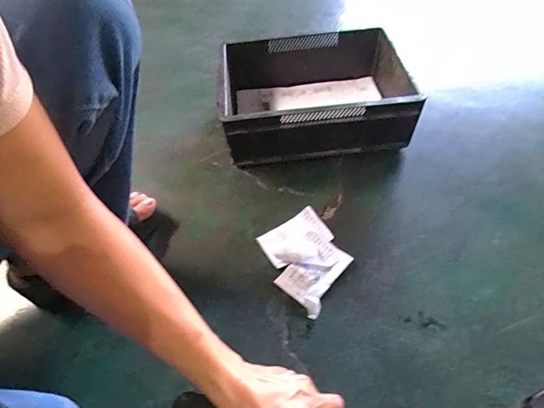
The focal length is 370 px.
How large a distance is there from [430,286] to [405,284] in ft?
0.110

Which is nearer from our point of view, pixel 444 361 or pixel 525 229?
pixel 444 361

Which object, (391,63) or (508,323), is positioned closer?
(508,323)

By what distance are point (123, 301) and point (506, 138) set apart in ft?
2.268

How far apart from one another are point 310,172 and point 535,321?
39.5 centimetres

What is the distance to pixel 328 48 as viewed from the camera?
0.755 m

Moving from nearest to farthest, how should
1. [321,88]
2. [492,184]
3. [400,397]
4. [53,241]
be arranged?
1. [53,241]
2. [400,397]
3. [492,184]
4. [321,88]

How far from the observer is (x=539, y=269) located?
0.526 m

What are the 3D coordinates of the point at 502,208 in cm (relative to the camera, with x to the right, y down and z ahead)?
(37.2, 0.8, 59.3)

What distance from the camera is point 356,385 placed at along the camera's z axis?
45.2 centimetres

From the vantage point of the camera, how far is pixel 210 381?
0.310 meters

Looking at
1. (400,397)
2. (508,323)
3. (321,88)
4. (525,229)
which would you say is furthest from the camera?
(321,88)

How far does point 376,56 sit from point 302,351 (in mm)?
548

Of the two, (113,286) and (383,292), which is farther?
(383,292)

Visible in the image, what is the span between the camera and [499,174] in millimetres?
626

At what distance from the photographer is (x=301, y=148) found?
65.3cm

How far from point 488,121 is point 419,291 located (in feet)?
1.308

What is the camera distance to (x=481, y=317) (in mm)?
493

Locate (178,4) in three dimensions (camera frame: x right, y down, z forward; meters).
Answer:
(-0.310, -0.658, 1.216)

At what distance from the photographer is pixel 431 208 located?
608mm

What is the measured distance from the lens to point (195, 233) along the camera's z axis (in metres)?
0.620

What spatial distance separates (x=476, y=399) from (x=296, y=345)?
0.716ft

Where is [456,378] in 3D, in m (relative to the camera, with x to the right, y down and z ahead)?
(0.225, 0.213, 0.449)
